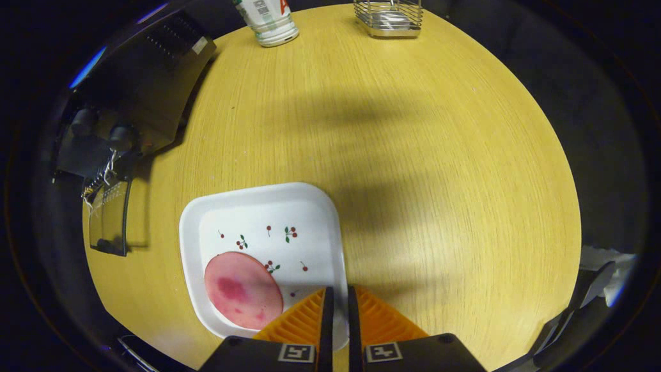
- the surface at 342,358 z distance from camera (inches): 4.8
- the wooden table @ 440,158 z distance from camera (inches): 6.3
- farther from lens, the surface at 221,118 or the white plate @ 312,213: surface at 221,118
